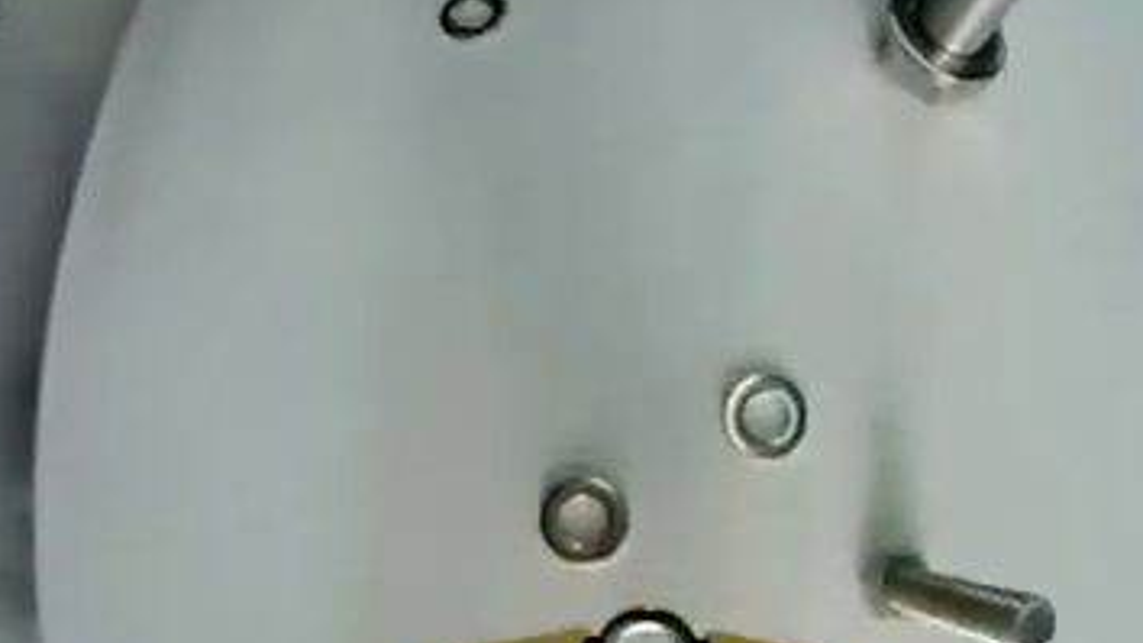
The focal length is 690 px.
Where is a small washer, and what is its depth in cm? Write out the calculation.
Pixel: (766, 408)
Edge pixels: (765, 373), (765, 457)
Size in the image = 457 - 373 = 84 px
True size ≈ 1.9 cm
Distance = focal length * true size / size in the image = 690 * 1.9 / 84 = 15.6 cm
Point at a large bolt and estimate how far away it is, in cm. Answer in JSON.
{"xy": [947, 21], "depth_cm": 14.5}
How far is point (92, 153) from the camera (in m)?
0.171
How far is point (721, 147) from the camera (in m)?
0.165
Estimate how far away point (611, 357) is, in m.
0.154
